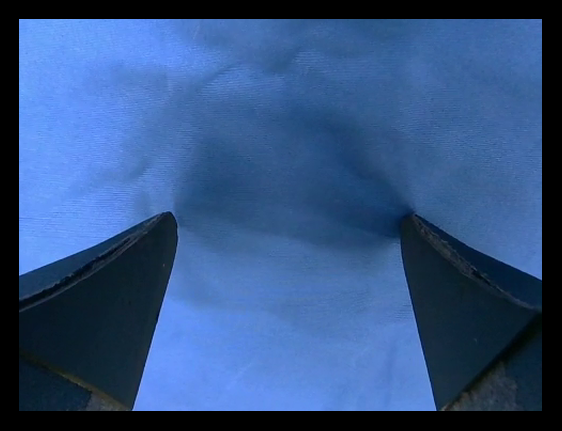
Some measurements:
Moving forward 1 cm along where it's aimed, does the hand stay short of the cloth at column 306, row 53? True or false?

true

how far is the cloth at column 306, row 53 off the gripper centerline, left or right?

0.5 cm right

